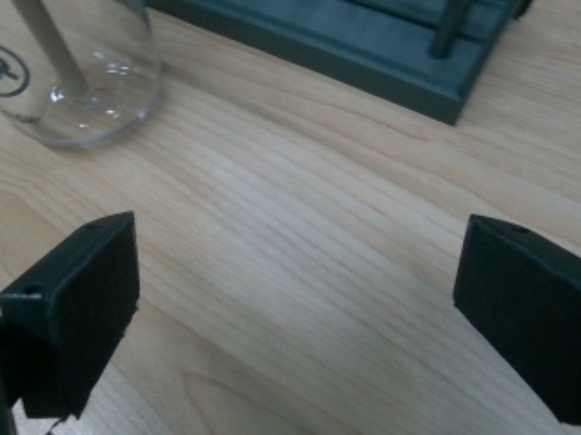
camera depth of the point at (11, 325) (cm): 6
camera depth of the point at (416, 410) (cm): 11
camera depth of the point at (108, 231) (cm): 8
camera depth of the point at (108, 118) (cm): 15
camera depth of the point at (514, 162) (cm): 16
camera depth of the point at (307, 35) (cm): 19
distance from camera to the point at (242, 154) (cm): 17
